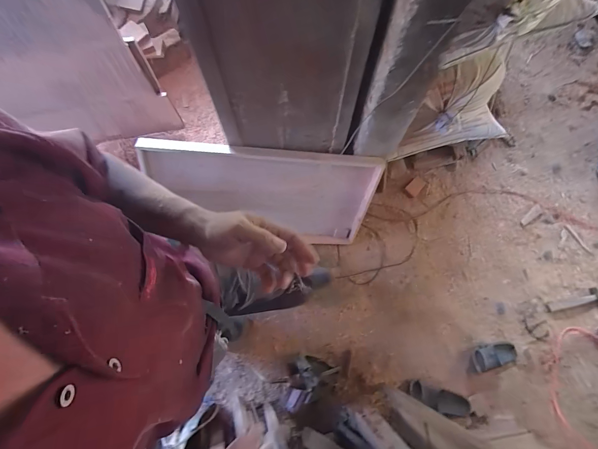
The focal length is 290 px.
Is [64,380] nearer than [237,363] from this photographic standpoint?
Yes

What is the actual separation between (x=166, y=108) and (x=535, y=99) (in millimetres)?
2357

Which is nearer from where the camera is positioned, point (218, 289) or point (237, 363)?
point (218, 289)

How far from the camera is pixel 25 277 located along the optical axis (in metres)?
0.162

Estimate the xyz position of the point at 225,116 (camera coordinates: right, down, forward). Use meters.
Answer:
(-0.265, -0.390, 1.051)

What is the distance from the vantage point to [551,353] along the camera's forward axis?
4.946 feet

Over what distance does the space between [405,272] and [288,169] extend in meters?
0.870

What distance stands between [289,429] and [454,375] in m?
0.819

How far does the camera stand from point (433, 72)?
2.640ft

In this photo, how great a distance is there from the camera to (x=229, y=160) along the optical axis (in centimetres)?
110.6

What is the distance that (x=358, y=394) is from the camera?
1.326 meters

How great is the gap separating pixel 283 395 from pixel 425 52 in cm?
138.8

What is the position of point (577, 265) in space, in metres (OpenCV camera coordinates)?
(1.621, 0.238, 1.692)

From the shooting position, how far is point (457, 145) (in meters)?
1.660

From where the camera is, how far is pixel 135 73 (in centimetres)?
134.5

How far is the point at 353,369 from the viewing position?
137.6 cm

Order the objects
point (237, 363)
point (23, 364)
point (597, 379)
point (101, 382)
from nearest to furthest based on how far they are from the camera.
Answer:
point (23, 364), point (101, 382), point (237, 363), point (597, 379)

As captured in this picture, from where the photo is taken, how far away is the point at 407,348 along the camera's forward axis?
1.427 m

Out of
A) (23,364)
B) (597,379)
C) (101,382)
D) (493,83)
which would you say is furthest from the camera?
(597,379)

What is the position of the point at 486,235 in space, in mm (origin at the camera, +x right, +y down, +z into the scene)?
(1115, 68, 1728)

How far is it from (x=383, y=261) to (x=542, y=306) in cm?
92.3

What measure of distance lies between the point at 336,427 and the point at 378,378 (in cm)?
29.0
